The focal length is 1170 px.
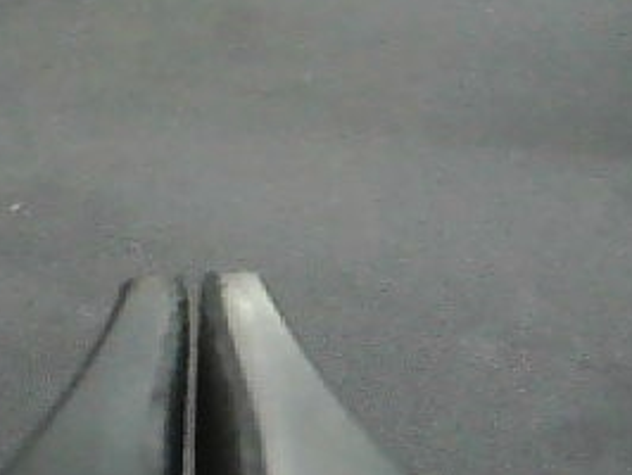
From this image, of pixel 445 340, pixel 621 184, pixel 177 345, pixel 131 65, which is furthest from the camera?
pixel 131 65

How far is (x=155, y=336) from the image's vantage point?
11.1 cm

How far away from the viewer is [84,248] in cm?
60.5

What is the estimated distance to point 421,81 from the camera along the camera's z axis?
76.5 centimetres

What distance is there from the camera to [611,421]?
1.688ft

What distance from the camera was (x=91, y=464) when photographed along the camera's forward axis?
0.292 feet

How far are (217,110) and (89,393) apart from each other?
0.635m

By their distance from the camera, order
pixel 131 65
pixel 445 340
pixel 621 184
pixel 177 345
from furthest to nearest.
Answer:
pixel 131 65
pixel 621 184
pixel 445 340
pixel 177 345

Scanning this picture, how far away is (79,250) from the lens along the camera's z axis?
603 millimetres

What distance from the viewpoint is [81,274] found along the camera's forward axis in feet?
1.922

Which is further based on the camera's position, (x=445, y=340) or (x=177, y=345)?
(x=445, y=340)

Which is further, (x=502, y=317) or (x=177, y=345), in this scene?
(x=502, y=317)

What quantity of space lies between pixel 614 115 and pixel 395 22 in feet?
0.598

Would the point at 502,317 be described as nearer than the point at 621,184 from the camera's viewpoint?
Yes

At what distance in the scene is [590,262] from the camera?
606 millimetres

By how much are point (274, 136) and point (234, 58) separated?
109 millimetres

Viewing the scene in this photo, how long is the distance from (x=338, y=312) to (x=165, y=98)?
235 mm

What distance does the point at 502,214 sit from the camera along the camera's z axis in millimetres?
638

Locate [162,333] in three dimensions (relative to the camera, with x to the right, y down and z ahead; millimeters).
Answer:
(-14, 9, 112)

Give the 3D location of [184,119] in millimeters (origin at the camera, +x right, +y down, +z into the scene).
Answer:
(-80, -71, 715)

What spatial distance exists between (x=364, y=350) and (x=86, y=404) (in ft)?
1.479

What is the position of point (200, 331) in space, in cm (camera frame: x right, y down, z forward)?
(-1.2, 0.9, 11.9)

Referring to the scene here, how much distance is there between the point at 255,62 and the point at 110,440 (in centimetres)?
70.5
